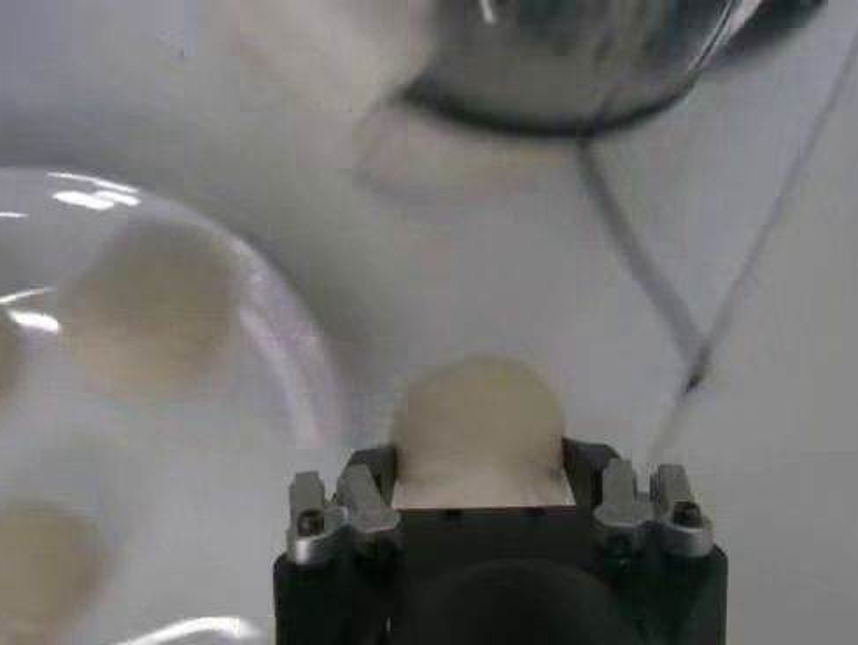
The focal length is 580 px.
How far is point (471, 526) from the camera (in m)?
0.156
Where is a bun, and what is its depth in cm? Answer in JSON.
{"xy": [478, 421], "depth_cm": 22.9}
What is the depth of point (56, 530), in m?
0.328
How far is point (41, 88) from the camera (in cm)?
32.8
